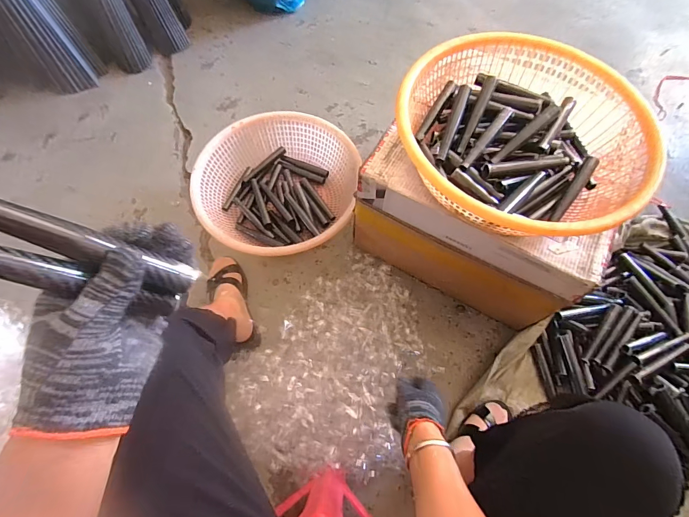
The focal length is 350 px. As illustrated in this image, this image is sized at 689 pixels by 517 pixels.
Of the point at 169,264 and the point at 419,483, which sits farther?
the point at 419,483

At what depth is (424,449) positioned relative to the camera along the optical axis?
0.42 meters

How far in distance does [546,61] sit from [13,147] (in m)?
1.38

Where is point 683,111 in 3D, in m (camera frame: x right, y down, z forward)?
(1.065, -0.462, 1.041)

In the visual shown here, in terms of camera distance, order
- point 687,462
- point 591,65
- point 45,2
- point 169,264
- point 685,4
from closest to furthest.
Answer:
point 169,264 < point 591,65 < point 687,462 < point 45,2 < point 685,4

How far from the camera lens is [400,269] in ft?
2.81

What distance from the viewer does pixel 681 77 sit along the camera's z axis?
106.6 centimetres

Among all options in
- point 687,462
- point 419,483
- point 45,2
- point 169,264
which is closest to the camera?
point 169,264

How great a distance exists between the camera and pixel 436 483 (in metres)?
0.37

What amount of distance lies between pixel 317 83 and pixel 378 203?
663 mm

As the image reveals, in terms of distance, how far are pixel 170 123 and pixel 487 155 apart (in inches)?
36.37

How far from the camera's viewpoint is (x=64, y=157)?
101.4 cm

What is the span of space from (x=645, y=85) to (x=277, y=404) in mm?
1468

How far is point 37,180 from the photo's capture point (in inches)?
38.45

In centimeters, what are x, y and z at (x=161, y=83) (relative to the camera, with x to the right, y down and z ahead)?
(-58.2, -55.7, 111.4)

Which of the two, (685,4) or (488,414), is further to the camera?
(685,4)

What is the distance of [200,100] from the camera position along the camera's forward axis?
1089 millimetres

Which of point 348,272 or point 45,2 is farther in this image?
point 45,2

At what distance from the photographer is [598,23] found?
3.915ft

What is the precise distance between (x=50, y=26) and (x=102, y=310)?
1297 millimetres

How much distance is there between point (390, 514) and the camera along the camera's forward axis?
65.7 centimetres

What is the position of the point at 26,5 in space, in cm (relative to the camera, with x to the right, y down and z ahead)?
(-90.7, -72.5, 100.7)

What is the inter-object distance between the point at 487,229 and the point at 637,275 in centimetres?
52.6
